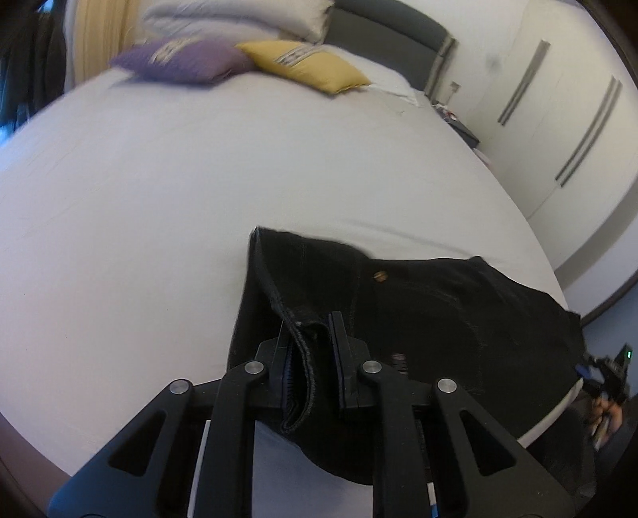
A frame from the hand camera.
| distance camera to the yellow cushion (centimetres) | 63.4 |
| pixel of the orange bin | Not in the image |
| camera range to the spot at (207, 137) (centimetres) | 32.5 |
